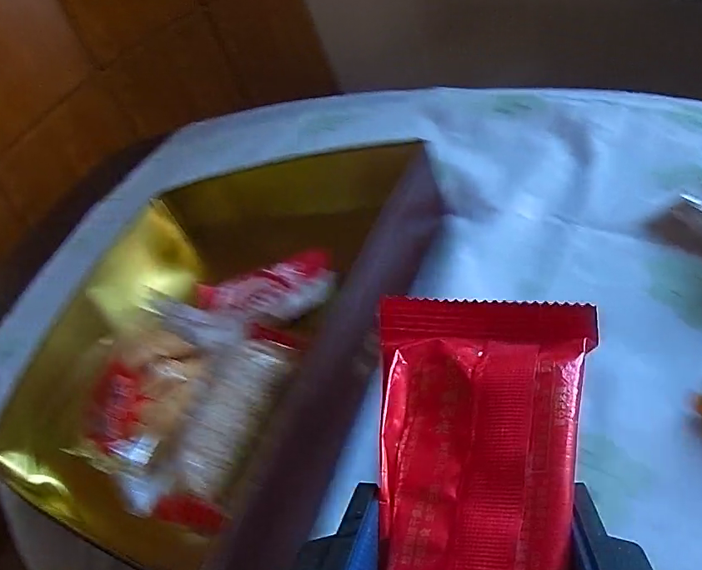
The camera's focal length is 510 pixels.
Measured from the camera, the box located at (340, 357) is 21.7 centimeters away.
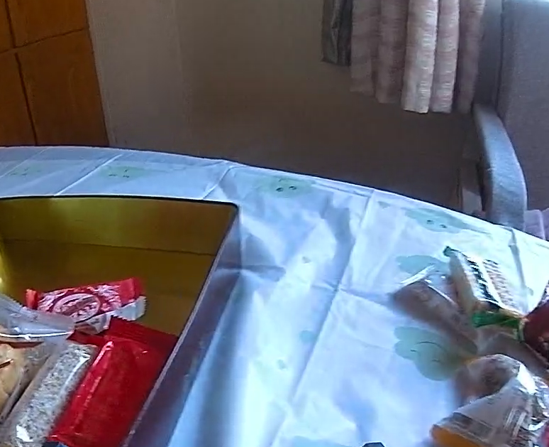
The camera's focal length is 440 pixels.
Measured from the camera, the spot at pixel (315, 65) is 136.9 centimeters away.
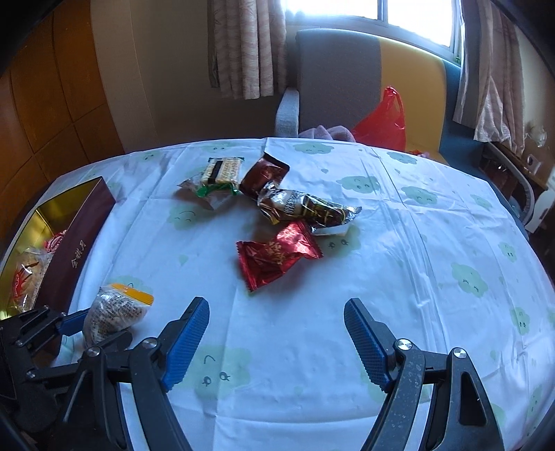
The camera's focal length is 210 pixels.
Measured from the camera, the cracker pack located at (224, 170) is 27.3 centimeters away.
